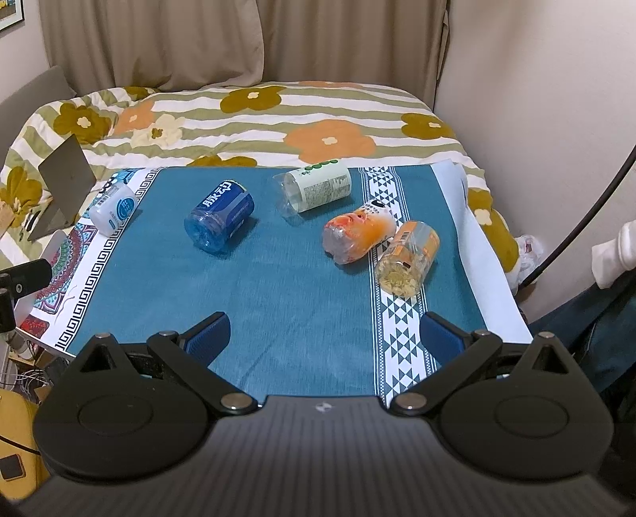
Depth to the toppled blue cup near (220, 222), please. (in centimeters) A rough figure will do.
roughly 36 cm
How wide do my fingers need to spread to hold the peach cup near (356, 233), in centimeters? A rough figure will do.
roughly 5 cm
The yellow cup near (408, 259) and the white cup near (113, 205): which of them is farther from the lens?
the white cup
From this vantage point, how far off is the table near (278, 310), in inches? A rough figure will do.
roughly 13 in
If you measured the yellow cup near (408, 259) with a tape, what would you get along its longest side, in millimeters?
roughly 97 mm
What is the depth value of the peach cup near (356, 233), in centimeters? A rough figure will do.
roughly 35 cm
